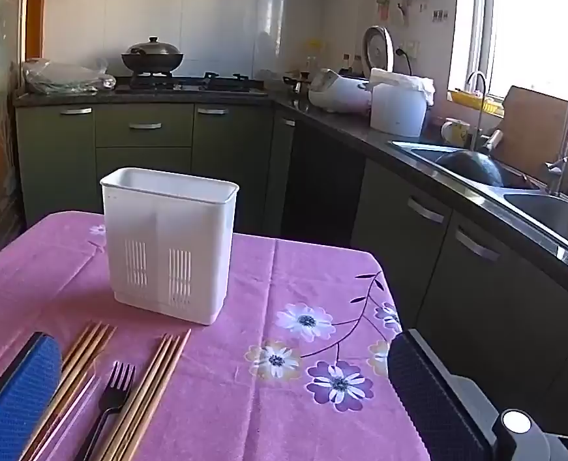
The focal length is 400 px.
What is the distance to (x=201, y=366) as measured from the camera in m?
0.391

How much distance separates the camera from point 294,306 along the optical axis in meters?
0.511

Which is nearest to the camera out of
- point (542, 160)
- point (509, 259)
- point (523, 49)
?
point (509, 259)

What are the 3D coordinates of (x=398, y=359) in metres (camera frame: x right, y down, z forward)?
(0.032, 0.035, 0.104)

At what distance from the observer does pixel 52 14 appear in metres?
1.775

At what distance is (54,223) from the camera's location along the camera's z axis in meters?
0.620

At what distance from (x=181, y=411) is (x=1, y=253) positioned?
15.84 inches

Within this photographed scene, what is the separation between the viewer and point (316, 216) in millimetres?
1535

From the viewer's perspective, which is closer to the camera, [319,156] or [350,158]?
[350,158]

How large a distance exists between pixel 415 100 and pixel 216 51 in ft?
4.511

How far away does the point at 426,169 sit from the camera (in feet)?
3.122

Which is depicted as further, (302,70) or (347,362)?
(302,70)

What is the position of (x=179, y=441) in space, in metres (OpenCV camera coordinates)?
(-0.084, 0.182, 0.302)

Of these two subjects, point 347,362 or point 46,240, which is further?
point 46,240

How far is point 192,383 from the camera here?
367 mm

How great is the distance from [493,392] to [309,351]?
0.507 metres

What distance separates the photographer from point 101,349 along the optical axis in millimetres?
380

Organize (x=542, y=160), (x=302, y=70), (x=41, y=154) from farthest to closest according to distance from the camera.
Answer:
(x=302, y=70) > (x=41, y=154) > (x=542, y=160)

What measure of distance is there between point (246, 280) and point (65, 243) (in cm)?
29.5

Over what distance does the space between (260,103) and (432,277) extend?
4.259 feet

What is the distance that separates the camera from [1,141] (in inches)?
55.67

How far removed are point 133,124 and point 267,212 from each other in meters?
0.814

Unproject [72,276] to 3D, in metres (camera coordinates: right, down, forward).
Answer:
(-0.285, 0.064, 0.491)
